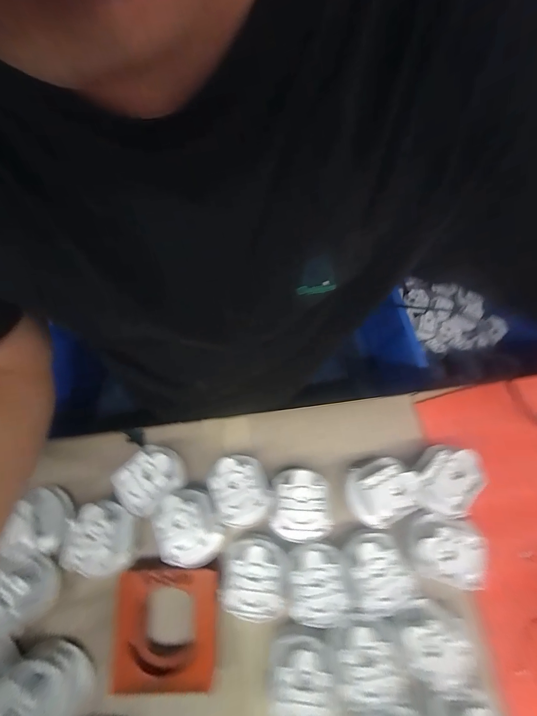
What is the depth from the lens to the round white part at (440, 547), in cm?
29.9
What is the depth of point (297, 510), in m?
0.294
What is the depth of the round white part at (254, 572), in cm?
29.8
